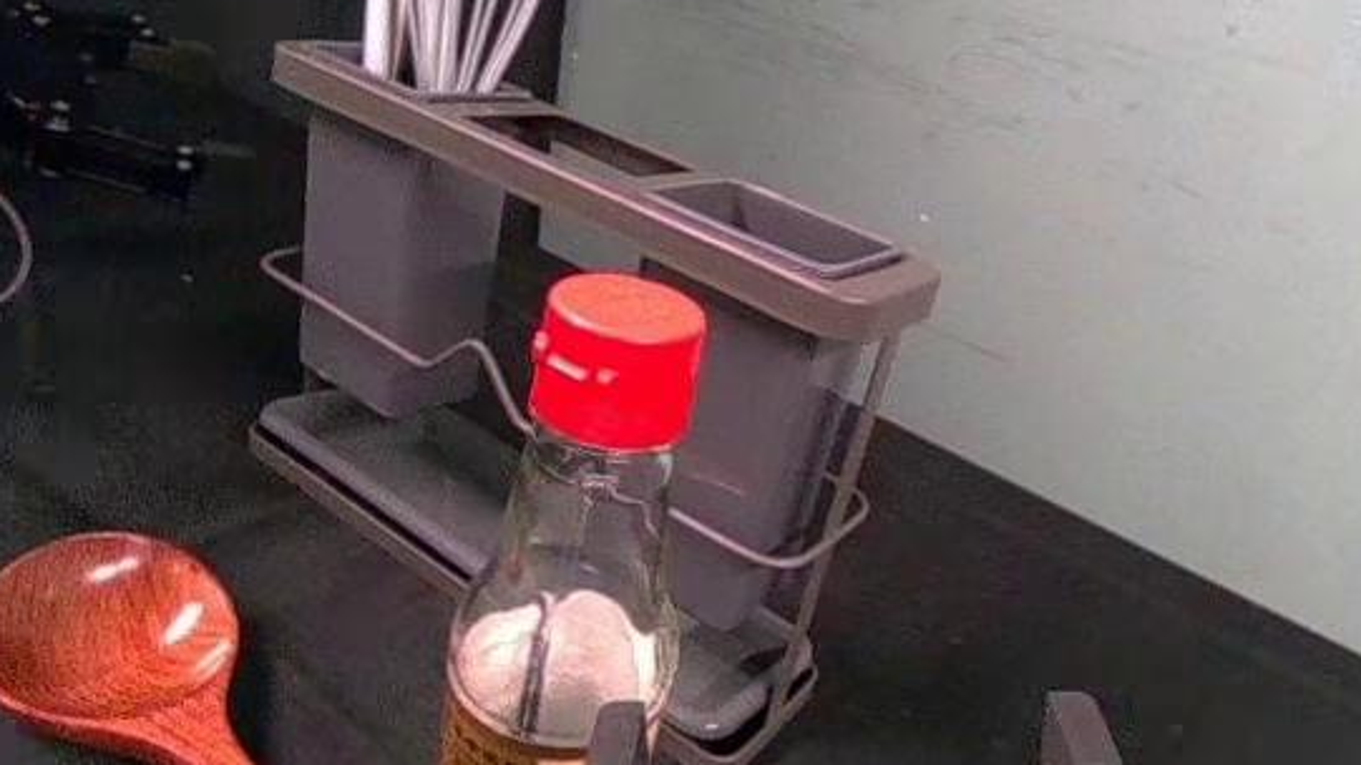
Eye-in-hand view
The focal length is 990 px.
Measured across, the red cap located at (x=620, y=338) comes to 1 in.
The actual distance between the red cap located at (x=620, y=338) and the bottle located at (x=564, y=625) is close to 2 in.
